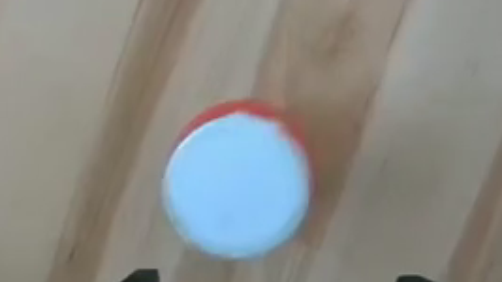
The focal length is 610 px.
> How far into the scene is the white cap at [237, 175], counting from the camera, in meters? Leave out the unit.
0.112
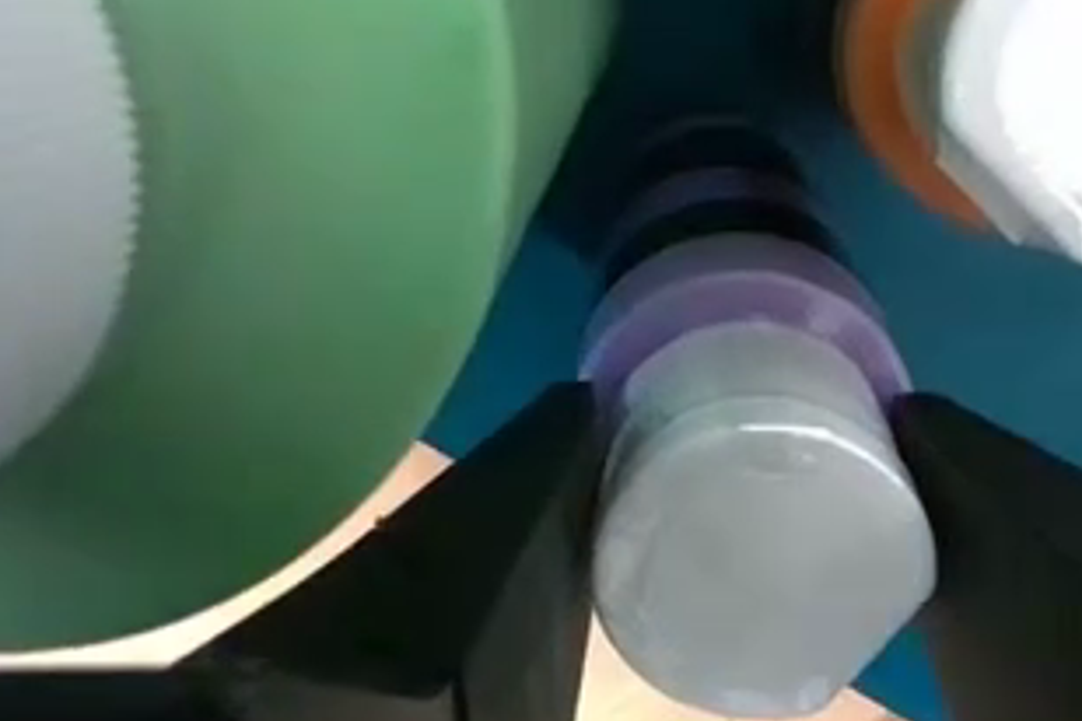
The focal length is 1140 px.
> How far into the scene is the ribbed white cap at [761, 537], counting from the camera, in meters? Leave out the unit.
0.086
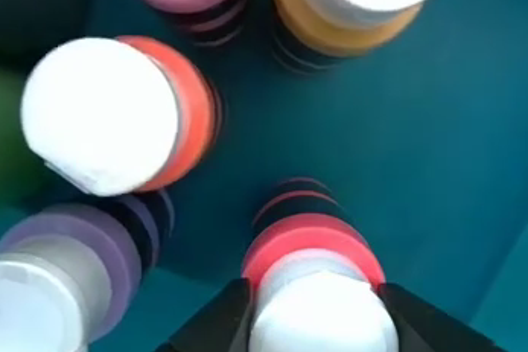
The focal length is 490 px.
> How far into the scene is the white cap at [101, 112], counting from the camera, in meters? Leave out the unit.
0.083
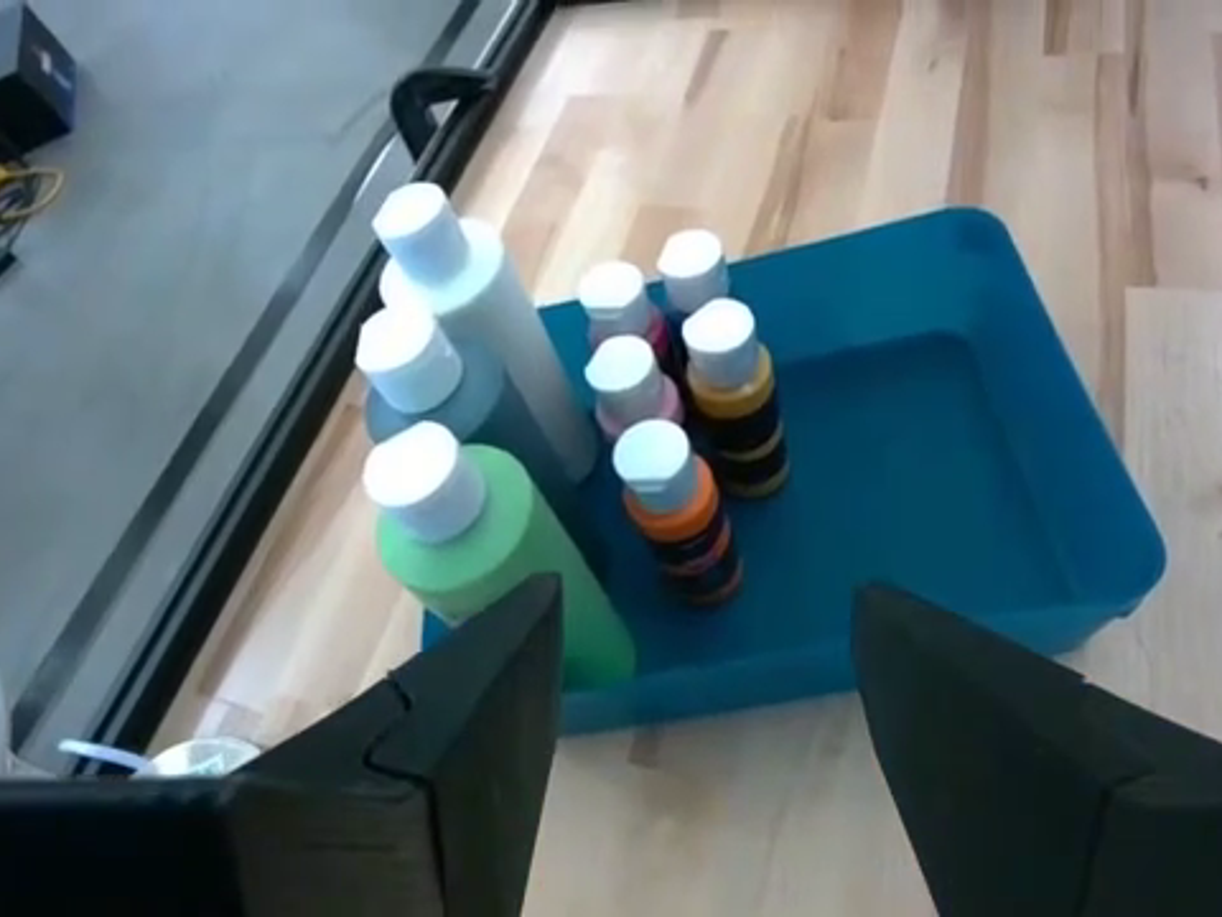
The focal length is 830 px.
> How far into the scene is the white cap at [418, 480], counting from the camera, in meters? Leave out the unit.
0.215
